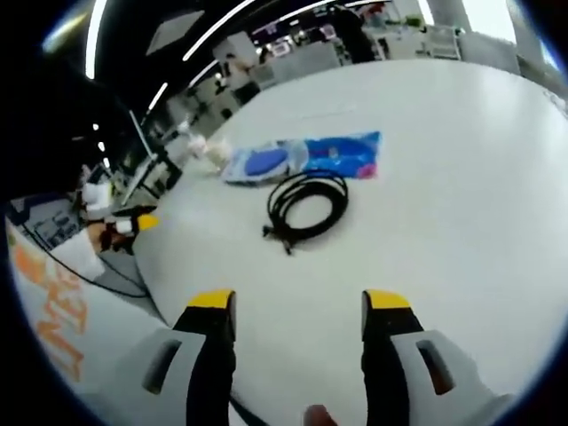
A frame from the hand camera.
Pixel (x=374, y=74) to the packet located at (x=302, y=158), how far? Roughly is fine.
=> 21 inches
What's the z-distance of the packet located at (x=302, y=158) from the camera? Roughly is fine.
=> 13 inches
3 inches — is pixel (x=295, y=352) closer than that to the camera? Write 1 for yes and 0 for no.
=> 0
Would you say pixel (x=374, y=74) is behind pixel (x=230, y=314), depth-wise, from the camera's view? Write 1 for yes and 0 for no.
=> 1
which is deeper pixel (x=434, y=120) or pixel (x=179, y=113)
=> Pixel (x=179, y=113)
